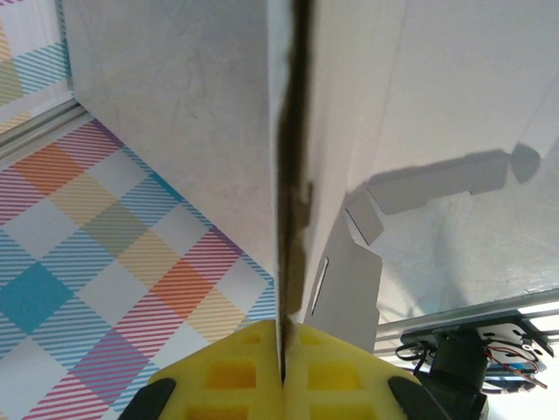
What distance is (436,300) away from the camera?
1.507 ft

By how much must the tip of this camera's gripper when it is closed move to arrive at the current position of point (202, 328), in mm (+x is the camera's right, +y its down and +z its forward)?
(-141, 188, 560)

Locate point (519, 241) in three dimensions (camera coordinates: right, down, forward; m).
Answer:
(0.242, 0.030, 0.337)

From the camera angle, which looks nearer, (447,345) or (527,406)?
(447,345)

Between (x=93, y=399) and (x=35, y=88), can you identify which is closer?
(x=93, y=399)

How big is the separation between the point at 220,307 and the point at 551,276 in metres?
0.530

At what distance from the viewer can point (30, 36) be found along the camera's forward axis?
527 mm

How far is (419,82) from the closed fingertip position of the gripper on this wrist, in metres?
0.277

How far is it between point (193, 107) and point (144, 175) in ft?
0.996

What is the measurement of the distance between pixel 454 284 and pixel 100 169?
668 millimetres

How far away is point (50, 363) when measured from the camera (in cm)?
54.1

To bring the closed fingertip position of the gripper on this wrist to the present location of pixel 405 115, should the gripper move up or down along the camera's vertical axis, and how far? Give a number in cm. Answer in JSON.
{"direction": "up", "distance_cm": 12.4}

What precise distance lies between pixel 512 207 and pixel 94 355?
62.9cm

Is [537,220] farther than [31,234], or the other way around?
[31,234]

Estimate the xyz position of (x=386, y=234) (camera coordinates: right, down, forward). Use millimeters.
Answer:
(141, 30, 435)

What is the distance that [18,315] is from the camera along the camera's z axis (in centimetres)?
55.1

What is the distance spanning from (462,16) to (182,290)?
60.3 centimetres

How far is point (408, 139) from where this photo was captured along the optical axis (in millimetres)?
334

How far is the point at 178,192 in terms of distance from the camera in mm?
678

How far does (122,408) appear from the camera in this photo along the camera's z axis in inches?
21.79

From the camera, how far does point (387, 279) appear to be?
1.605ft

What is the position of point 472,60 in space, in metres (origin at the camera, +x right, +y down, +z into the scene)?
(0.152, -0.116, 0.262)

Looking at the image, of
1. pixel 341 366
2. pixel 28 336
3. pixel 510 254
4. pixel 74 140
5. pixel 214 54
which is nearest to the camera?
pixel 341 366

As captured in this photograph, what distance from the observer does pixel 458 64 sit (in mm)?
269

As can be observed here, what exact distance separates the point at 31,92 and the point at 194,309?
0.492m

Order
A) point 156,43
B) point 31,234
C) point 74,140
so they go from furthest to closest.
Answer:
1. point 74,140
2. point 31,234
3. point 156,43

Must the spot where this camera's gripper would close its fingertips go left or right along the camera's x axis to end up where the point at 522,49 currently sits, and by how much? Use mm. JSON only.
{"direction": "right", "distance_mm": 174}
